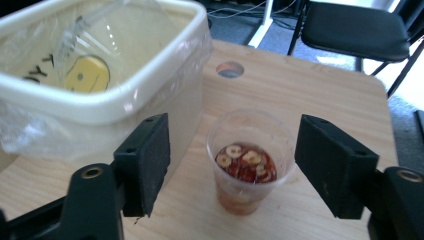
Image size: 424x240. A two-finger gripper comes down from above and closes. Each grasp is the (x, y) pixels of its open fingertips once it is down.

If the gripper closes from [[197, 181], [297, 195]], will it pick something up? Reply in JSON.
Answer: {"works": true}

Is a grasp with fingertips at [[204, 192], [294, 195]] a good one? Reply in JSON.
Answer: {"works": true}

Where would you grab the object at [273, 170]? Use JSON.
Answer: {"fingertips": [[198, 174], [285, 196]]}

